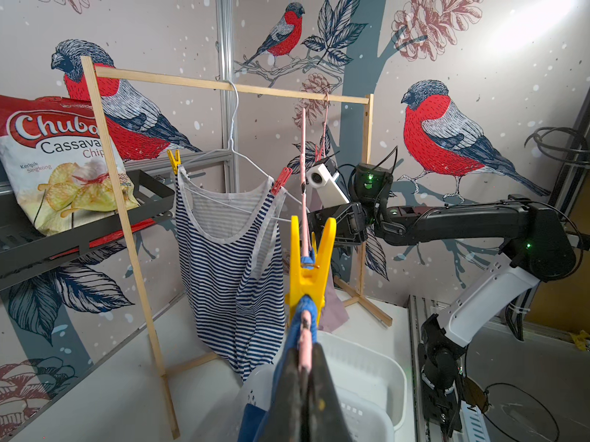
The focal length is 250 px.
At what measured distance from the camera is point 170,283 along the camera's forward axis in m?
0.848

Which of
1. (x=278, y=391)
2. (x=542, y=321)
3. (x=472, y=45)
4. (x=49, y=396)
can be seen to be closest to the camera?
(x=278, y=391)

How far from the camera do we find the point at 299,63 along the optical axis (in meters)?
0.779

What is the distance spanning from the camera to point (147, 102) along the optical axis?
2.136 feet

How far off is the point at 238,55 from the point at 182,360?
2.904ft

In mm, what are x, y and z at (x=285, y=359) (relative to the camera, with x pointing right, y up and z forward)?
(-3, -44, 85)

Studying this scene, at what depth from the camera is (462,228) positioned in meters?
0.437

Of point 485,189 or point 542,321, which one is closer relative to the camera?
point 485,189

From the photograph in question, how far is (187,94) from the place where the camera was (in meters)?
0.757

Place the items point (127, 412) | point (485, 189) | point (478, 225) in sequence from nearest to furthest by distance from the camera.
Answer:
point (478, 225) < point (127, 412) < point (485, 189)

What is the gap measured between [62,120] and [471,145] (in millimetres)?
940

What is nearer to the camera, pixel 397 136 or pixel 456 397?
pixel 456 397

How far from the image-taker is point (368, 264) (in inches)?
36.16

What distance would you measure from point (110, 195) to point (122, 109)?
0.258 m

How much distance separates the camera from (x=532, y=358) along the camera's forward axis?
0.667 metres

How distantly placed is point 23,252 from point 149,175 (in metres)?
0.286

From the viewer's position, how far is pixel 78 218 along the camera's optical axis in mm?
422

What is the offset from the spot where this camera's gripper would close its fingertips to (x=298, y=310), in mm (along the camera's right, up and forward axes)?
(0, 13, 11)

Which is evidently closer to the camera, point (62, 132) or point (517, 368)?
point (62, 132)

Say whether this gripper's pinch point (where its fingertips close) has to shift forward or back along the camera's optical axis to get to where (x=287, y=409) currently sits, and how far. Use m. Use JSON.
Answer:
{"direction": "back", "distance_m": 0.030}

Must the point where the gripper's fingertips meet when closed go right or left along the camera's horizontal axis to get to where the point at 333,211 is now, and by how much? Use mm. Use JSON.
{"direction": "right", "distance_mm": 65}

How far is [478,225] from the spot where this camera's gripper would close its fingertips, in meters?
0.462

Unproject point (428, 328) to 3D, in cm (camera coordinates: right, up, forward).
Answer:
(30.8, -23.0, 57.0)

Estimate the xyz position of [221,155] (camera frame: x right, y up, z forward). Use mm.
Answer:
(-260, 219, 881)

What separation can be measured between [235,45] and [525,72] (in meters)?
0.836

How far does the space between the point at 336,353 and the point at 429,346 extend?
8.49 inches

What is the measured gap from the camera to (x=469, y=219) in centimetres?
43.0
